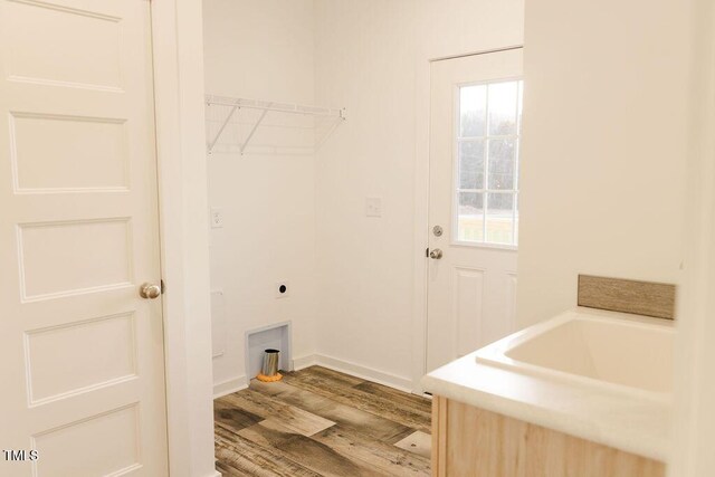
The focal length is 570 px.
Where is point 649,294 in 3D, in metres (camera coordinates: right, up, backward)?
(0.83, -0.16, -1.63)

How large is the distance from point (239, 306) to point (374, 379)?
0.99m

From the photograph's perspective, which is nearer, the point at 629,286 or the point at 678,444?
the point at 678,444

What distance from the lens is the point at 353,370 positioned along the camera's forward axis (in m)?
3.83

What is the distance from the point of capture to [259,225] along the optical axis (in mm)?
3570

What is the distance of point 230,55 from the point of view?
3.32m

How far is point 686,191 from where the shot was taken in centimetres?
31

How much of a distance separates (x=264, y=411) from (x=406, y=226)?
4.42 ft

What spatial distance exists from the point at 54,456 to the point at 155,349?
475 millimetres

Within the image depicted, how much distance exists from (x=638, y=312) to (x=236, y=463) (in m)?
1.88

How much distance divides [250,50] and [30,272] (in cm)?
205

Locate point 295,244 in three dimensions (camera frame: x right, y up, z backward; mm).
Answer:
(-414, -37, -3832)

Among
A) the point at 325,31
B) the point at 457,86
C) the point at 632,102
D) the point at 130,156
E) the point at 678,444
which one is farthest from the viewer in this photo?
the point at 325,31

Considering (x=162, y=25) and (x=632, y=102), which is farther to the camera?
(x=162, y=25)

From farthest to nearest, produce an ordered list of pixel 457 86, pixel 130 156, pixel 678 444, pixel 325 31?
pixel 325 31, pixel 457 86, pixel 130 156, pixel 678 444

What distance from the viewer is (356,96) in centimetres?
364

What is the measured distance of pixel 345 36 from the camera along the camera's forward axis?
366cm

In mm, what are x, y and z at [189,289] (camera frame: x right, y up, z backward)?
(-657, -201, -2244)

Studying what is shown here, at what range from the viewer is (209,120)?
3232 millimetres

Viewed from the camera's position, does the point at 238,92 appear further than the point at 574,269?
Yes

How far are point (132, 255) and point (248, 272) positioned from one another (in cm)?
145

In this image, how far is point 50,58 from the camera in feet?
6.06

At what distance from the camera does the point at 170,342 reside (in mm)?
2195
